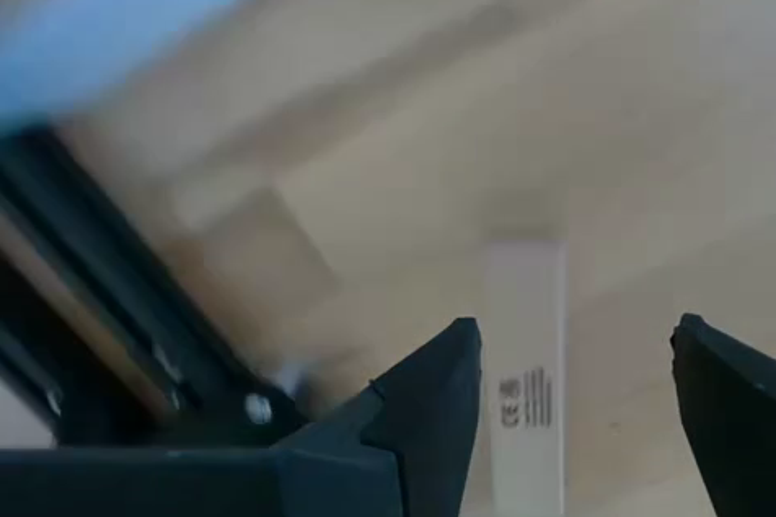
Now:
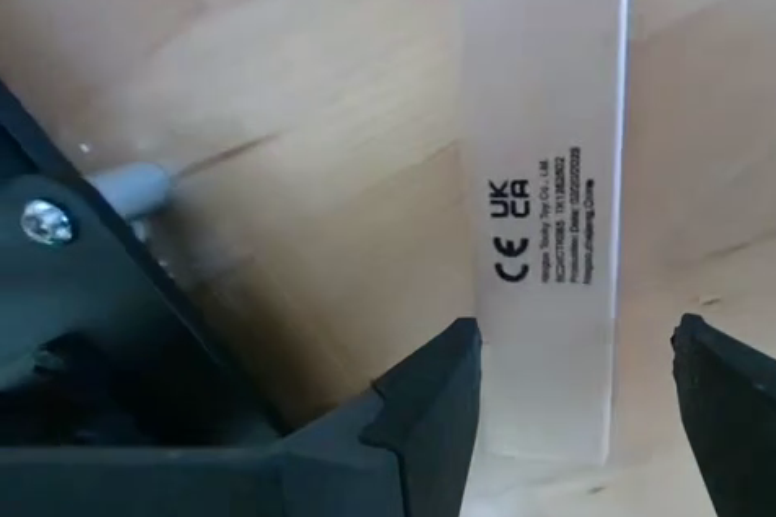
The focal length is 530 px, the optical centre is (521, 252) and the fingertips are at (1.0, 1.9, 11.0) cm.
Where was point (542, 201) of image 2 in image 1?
[525, 390]
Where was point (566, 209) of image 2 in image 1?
[537, 394]
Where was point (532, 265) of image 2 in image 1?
[520, 418]
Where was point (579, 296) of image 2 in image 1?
[544, 432]
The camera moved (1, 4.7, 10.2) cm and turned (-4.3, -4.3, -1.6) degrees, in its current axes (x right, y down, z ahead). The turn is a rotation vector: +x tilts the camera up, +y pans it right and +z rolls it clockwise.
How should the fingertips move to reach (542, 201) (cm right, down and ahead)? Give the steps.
In image 1: (525, 390)
Lens distortion: small
Without the rotation = (525, 390) rotated by (4.3, 4.3, 1.6) degrees = (561, 349)
Disparity in y = 349 − 201 = 148 px
Pixels from centre = 349 − 252 = 97 px
Depth = (focal length × move down − pixels from centre × move ahead) / disparity = (530 × 4.7 − 97 × 10.2) / 148 = (2491 − 989.4) / 148 = 1501.6 / 148 = 10.1 cm
Right of the camera = (x − centre x) × depth / focal length = (542 − 521) × 10.1 / 530 = 0.4 cm
Down from the camera = (y − centre y) × depth / focal length = (201 − 252) × 10.1 / 530 = -1.0 cm
Offset = (right, down, depth) − fingertips = (0.4, -1.0, 10.1) − (1.0, 1.9, 11.0) = (-0.6, -2.9, -0.9) cm
Would the fingertips close on that exact spot? no
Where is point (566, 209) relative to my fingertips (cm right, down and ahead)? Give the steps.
In image 1: (537, 394)
Lens distortion: small
Without the rotation = (537, 394) rotated by (4.3, 4.3, 1.6) degrees = (573, 354)
Disparity in y = 354 − 209 = 145 px
Pixels from centre = 354 − 252 = 102 px
Depth = (focal length × move down − pixels from centre × move ahead) / disparity = (530 × 4.7 − 102 × 10.2) / 145 = (2491 − 1040.4) / 145 = 1450.6 / 145 = 10.0 cm
Right of the camera = (x − centre x) × depth / focal length = (566 − 521) × 10.0 / 530 = 0.8 cm
Down from the camera = (y − centre y) × depth / focal length = (209 − 252) × 10.0 / 530 = -0.8 cm
Offset = (right, down, depth) − fingertips = (0.8, -0.8, 10.0) − (1.0, 1.9, 11.0) = (-0.2, -2.7, -1.0) cm
Would the fingertips close on that exact spot? no
